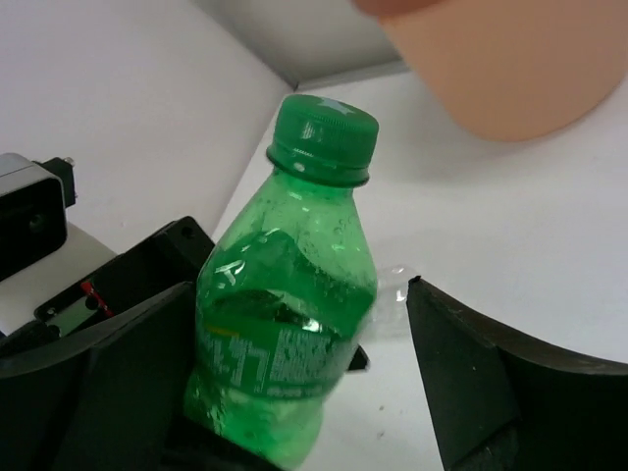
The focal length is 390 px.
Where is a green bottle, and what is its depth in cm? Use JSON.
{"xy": [287, 294], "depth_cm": 11.7}
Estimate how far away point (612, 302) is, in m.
0.33
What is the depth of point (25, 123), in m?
0.63
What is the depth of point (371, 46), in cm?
69.5
